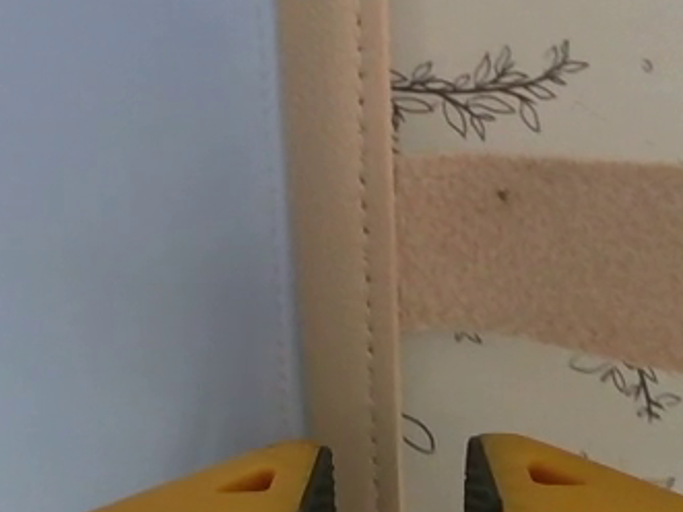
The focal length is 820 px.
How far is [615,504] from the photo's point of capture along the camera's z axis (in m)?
0.074

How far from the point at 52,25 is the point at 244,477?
5.3 cm

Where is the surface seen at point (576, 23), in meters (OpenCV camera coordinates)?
(0.028, -0.028, 0.093)

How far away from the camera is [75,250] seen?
9.6 cm

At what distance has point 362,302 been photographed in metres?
0.101

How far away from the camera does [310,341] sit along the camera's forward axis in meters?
0.101

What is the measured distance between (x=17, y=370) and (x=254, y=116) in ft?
0.136

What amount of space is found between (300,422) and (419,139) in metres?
0.038

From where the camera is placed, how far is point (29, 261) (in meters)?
0.096

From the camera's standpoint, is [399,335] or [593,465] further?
[399,335]

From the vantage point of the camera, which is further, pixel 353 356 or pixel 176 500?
pixel 353 356

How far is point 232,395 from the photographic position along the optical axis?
102 mm

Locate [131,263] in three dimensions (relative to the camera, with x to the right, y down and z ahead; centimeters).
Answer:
(-2.4, 0.1, 9.7)

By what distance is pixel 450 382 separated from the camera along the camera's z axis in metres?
0.105

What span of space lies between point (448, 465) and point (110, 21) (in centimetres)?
6.9

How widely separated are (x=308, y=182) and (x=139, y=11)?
0.088 feet

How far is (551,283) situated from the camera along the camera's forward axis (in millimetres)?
101

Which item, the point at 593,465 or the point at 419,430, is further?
the point at 419,430

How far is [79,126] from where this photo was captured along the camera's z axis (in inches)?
3.63

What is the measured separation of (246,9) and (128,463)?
2.23 inches

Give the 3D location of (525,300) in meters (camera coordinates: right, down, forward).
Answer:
(0.023, 0.005, 0.101)
